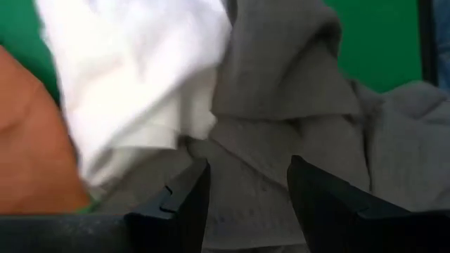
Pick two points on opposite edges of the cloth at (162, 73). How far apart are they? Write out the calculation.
Actual size ≈ 9.3 cm
Opposite edges: (62, 100), (220, 58)
Size in pixels = √((220 - 62)² + (100 - 58)²) = 163 px
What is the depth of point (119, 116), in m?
0.116
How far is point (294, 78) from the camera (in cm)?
15.1
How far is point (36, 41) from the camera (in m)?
0.167
